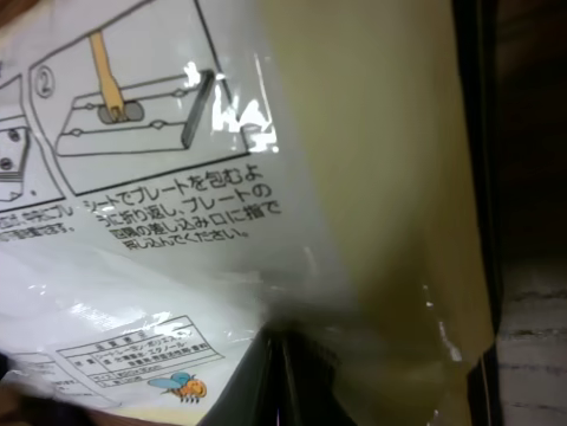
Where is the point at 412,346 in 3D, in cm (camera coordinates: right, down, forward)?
(3.0, 3.1, 8.8)

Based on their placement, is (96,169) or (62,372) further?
(62,372)

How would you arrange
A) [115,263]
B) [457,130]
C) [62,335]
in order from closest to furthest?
[457,130]
[115,263]
[62,335]

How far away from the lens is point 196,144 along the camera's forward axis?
0.08 meters

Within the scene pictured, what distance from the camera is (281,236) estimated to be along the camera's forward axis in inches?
3.33

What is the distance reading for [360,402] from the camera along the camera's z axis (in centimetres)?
9.6

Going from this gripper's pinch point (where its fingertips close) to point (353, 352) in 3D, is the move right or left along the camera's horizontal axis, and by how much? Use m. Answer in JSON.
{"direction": "right", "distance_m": 0.018}

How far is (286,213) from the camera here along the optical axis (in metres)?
0.08

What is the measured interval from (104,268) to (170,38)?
6.3 centimetres

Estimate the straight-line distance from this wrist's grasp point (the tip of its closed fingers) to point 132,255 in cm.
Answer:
4.4

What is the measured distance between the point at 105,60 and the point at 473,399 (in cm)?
11.0

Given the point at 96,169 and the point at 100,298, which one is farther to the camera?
the point at 100,298

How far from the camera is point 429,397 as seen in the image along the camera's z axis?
0.304 feet

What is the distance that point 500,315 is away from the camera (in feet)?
0.26

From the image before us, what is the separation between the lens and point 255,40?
0.07 meters

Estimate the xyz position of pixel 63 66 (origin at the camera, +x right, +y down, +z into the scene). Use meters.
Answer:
(-0.046, -0.030, 0.079)

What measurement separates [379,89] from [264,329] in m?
0.06

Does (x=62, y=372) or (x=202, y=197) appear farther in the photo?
(x=62, y=372)

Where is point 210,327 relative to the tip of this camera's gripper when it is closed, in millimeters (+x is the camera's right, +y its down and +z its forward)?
(-19, -3, 10)

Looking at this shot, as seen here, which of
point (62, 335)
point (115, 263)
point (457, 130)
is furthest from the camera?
point (62, 335)

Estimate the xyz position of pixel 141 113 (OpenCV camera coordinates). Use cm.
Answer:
(-2.9, -2.0, 7.7)

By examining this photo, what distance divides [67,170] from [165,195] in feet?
0.08

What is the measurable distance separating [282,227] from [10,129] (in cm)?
6.7

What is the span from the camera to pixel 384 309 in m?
0.09

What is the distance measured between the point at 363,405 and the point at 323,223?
0.164 feet

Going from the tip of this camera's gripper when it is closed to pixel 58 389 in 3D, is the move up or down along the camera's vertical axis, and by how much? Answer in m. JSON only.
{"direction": "down", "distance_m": 0.033}

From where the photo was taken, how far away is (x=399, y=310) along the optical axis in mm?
85
